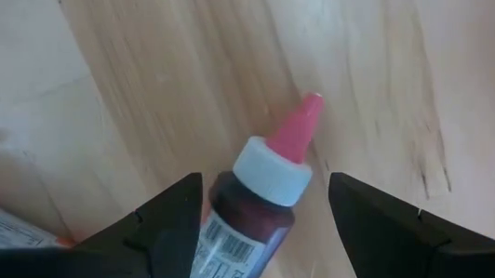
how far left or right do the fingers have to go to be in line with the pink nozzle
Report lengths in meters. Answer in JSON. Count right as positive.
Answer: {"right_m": 0.008}
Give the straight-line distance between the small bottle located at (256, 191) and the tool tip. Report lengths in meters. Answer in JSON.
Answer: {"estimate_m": 0.008}
